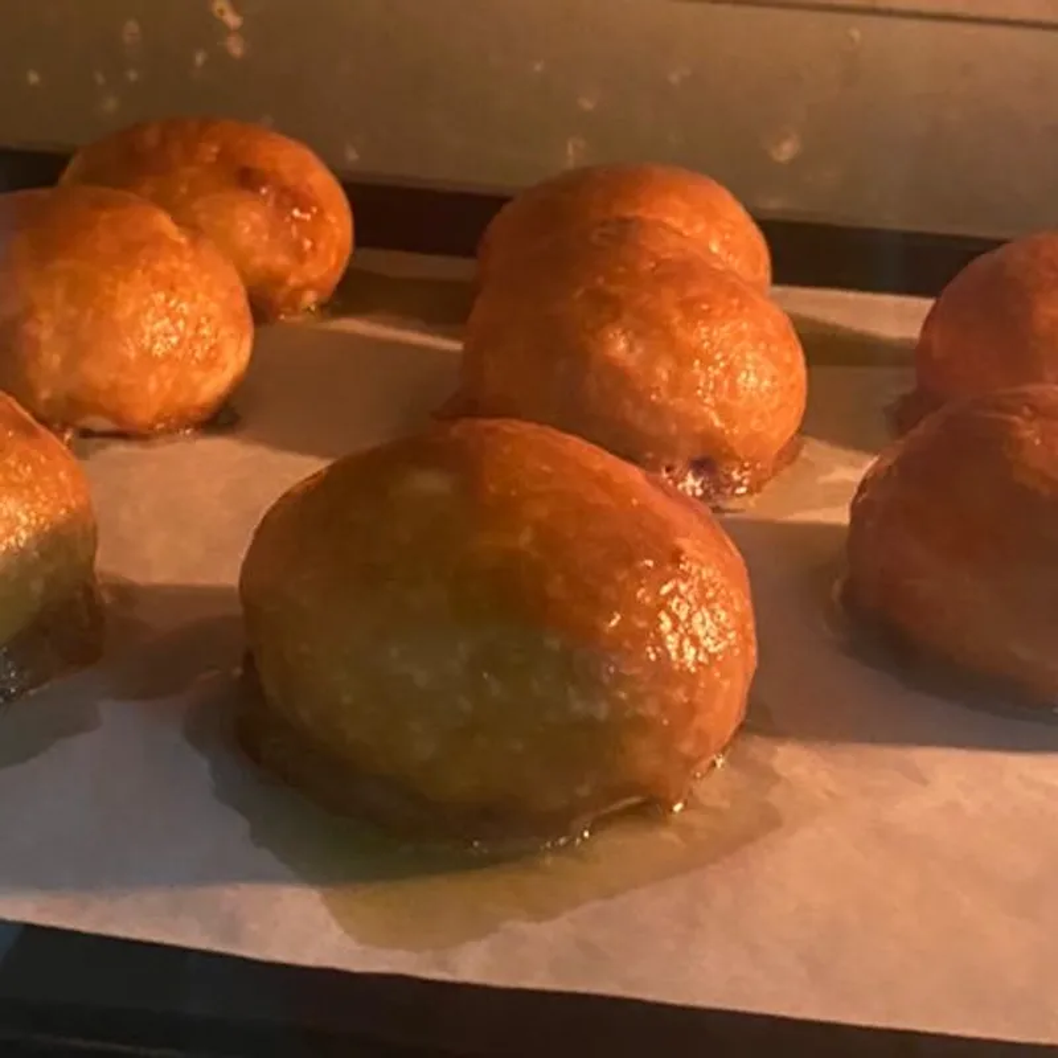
What's the actual width across the baked dough ball at (493,635), in millimetres? Tell me briefly. Approximately 80 mm.
